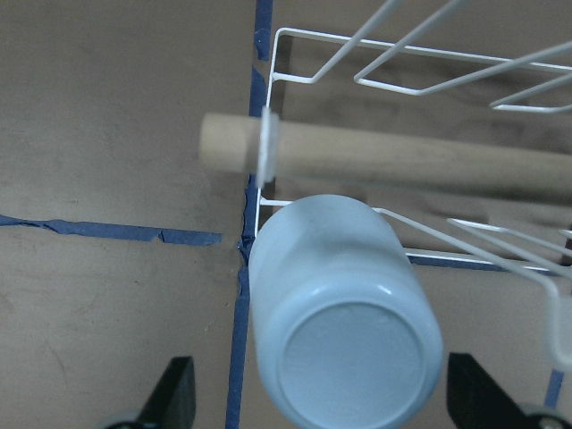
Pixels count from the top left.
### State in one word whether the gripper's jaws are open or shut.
Open

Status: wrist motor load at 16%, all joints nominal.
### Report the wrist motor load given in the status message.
16%

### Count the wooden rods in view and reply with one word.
One

### Tell me the distance from the viewpoint to the spot at [364, 47]. Use a full sentence.
The spot at [364, 47] appears at a camera distance of 25.5 cm.

### nearer the camera? the spot at [250, 385] or the wooden dowel at pixel [401, 157]
Use a full sentence.
Measured from the camera, the closer of the spot at [250, 385] and the wooden dowel at pixel [401, 157] is the wooden dowel at pixel [401, 157].

### Tell me how far into the scene the spot at [149, 278] sits, measured from the camera. Use a full sentence.
The range from the camera to the spot at [149, 278] is 28.2 cm.

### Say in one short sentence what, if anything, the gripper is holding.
The gripper doesn't appear to be holding anything, though a light blue cup is between its fingers.

